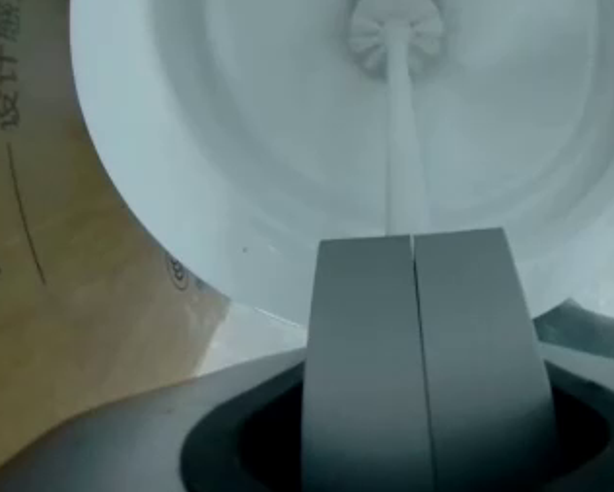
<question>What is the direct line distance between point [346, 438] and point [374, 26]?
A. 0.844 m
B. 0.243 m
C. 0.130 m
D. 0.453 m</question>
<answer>B</answer>
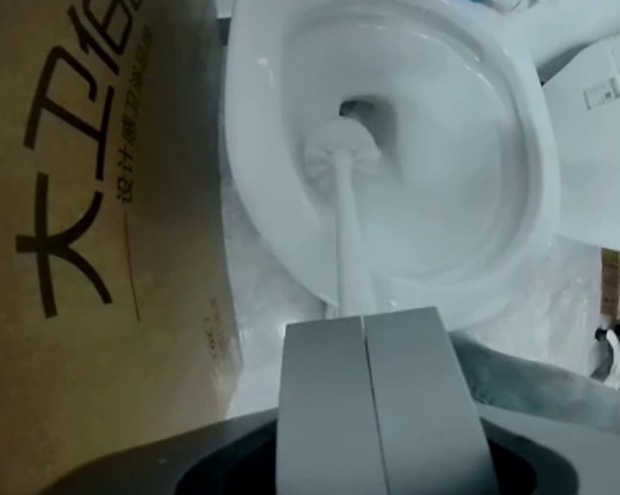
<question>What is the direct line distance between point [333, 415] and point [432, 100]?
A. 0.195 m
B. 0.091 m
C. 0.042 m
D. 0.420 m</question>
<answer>D</answer>
